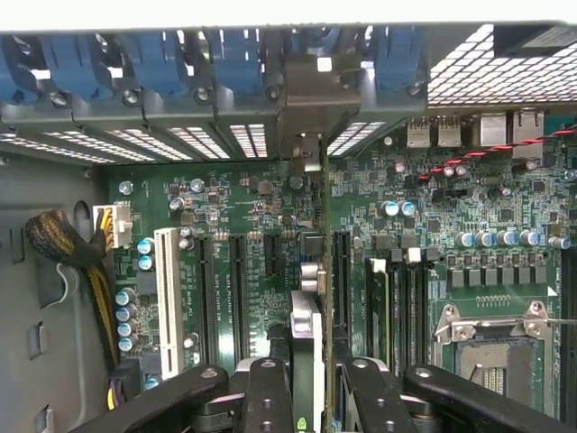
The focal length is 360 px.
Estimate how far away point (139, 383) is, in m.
0.208
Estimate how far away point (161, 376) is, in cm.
20.9
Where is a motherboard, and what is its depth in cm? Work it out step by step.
Position in the image: (447, 254)
Endpoints: (127, 246), (561, 277)
Span in pixels = √((561 - 127)² + (277 - 246)²) = 435 px
Physical span ≈ 26.7 cm
Depth = focal length · physical span / span in pixels = 360 · 26.7 / 435 = 22.1 cm
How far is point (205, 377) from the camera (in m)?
0.098
